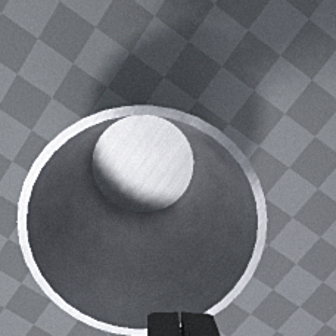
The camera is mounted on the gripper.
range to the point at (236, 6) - 0.22 m.
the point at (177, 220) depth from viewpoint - 0.22 m.
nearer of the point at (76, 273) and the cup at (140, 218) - The point at (76, 273).
